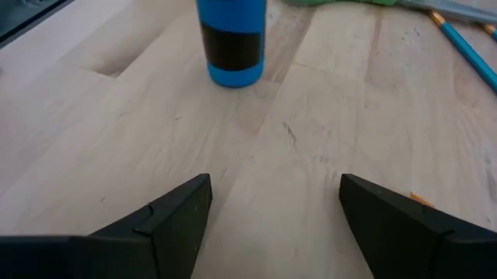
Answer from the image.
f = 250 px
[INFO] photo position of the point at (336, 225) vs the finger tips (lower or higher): Lower
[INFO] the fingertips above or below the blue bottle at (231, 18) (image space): Below
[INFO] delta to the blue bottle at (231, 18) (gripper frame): Left by 1.9 centimetres, then up by 6.8 centimetres, then forward by 2.8 centimetres
